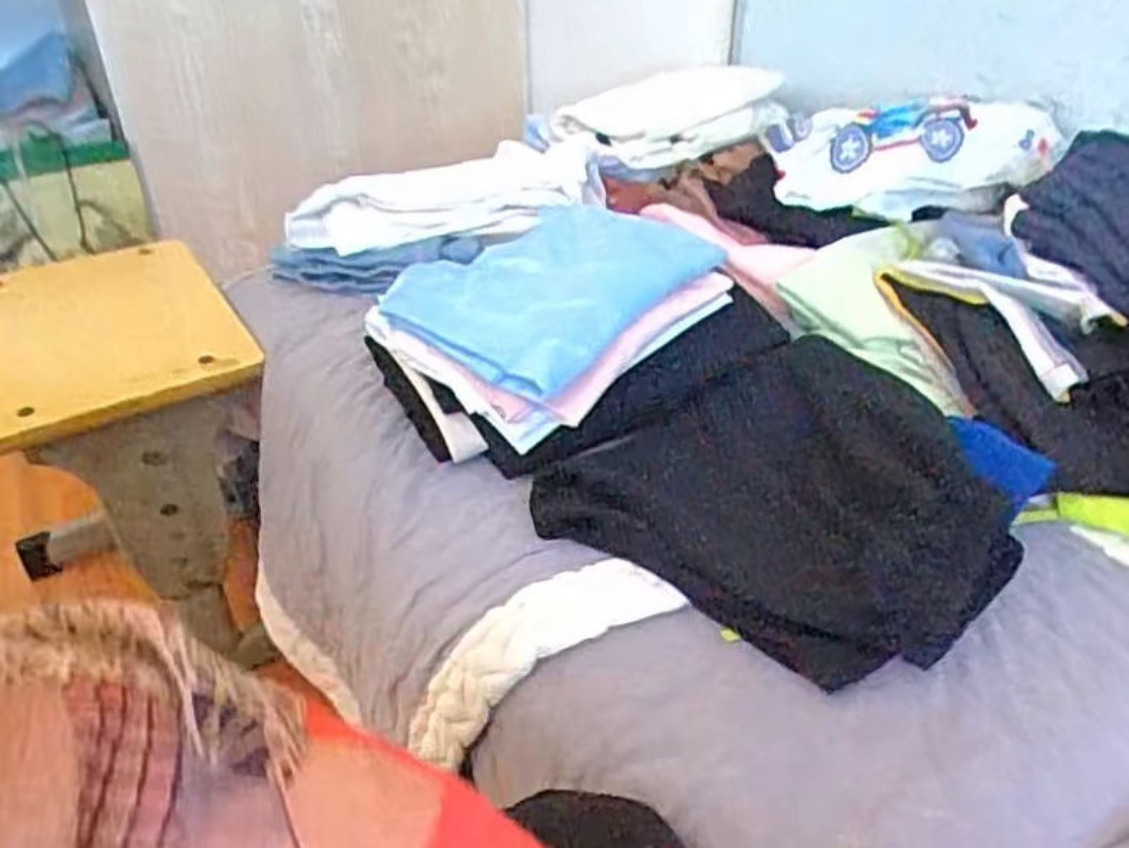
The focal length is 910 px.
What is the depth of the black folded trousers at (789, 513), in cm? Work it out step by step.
Endpoints: (491, 450), (1022, 558)
Real size ≈ 33.4 cm
Size in pixels = √((1022 − 491)² + (558 − 450)²) = 542 px
Depth = focal length × real size / size in pixels = 910 × 33.4 / 542 = 56.1 cm
